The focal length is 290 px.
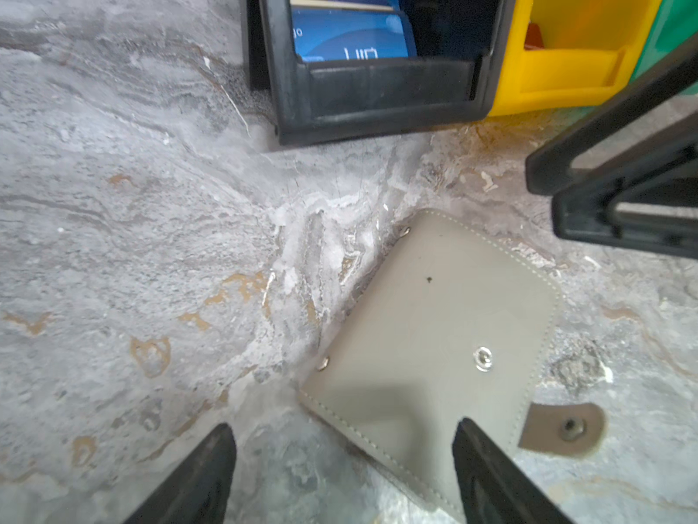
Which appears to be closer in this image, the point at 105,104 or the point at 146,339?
the point at 146,339

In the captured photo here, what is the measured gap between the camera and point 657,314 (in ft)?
0.642

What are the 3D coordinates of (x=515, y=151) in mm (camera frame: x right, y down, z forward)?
(117, -72, 211)

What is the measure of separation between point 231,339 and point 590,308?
0.673 feet

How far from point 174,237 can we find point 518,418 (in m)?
0.160

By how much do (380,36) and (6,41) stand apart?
0.613 ft

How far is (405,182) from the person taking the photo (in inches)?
6.85

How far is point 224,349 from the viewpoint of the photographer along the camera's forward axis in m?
0.120

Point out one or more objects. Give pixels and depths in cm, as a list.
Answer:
- marble table (91,227): 12.2 cm
- card holder (432,326): 12.0 cm

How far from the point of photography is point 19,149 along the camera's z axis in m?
0.124

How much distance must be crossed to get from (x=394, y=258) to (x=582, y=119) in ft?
0.276

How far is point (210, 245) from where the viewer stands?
0.434 ft

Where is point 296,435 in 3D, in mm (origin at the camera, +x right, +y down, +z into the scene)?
(-21, 65, 116)

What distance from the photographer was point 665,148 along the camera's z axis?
0.077 metres

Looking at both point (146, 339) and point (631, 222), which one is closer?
point (631, 222)

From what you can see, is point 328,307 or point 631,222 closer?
point 631,222

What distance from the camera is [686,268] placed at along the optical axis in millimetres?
220

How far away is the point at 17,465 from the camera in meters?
0.092
